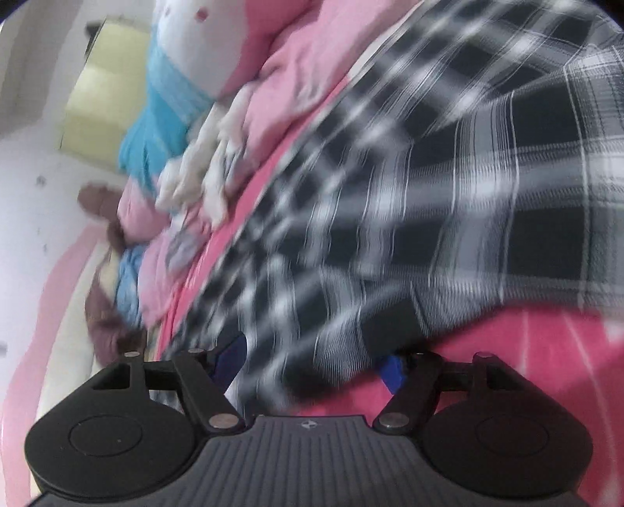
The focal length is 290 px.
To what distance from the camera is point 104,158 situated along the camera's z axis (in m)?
1.644

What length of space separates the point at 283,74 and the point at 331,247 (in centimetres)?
29.2

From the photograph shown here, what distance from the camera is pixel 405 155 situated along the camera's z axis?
164 millimetres

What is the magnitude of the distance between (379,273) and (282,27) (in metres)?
0.428

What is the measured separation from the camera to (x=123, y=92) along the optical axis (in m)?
1.357

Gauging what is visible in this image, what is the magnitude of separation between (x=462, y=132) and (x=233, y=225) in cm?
37.6

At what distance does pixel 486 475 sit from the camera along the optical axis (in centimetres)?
3.6

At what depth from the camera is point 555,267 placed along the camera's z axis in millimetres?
72

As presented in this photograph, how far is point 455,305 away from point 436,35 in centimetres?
21.8

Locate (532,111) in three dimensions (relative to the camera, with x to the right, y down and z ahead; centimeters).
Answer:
(10.5, -7.3, 9.1)

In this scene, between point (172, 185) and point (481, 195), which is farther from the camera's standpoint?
point (172, 185)

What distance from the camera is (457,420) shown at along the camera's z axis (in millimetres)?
54

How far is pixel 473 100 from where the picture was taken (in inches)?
4.93

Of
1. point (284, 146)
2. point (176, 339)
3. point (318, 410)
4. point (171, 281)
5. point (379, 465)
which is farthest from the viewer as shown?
point (171, 281)

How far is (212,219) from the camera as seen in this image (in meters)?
0.504

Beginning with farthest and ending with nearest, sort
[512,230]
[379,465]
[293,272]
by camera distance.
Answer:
[293,272], [512,230], [379,465]

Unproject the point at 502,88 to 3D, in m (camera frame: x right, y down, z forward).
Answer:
(0.104, -0.096, 0.109)

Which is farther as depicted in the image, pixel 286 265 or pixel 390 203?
pixel 286 265

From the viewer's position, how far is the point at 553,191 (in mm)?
78

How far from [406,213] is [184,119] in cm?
48.4

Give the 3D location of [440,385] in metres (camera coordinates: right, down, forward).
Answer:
(0.041, 0.037, 0.079)

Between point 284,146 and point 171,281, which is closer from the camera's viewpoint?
point 284,146

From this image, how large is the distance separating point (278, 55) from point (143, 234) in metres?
0.733
